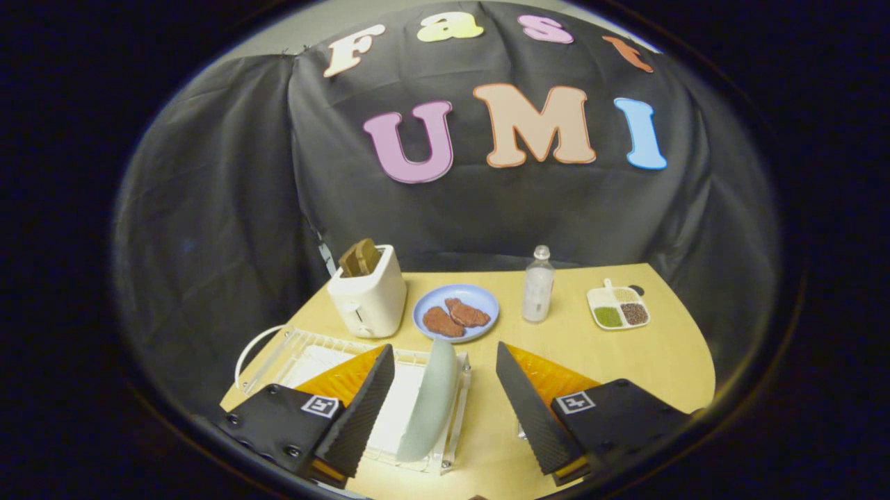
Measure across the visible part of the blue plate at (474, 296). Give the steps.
Physical span ≈ 20.6 cm
Opposite edges: (412, 313), (498, 313)
Apparent span = 498 - 412 = 86 px
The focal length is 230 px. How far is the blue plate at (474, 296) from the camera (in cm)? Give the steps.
Depth = focal length · physical span / apparent span = 230 · 20.6 / 86 = 55.1 cm
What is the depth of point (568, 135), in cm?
52.2
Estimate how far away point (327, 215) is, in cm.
85.1
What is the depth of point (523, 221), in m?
0.723
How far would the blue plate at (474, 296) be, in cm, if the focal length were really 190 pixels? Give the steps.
Depth = focal length · physical span / apparent span = 190 · 20.6 / 86 = 45.5 cm
